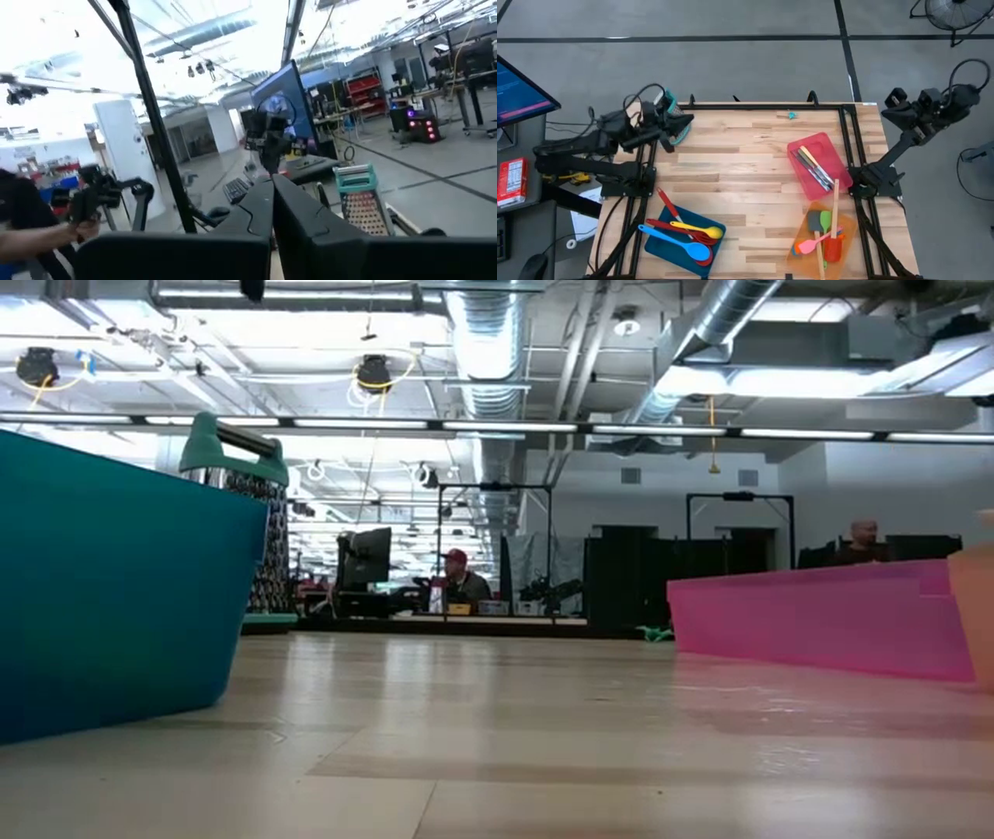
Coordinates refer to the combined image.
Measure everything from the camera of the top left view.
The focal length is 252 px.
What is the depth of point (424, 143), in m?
4.49
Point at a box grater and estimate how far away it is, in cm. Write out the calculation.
Location: (359, 204)
Edge pixels: (342, 208), (379, 196)
Span in the image = sqrt((379 - 342)**2 + (208 - 196)**2) = 39 px
Actual span ~ 11.6 cm
Distance from the camera = focal length * actual span / span in the image = 252 * 11.6 / 39 = 75.0 cm
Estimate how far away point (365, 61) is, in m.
5.58
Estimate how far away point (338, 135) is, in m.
5.93
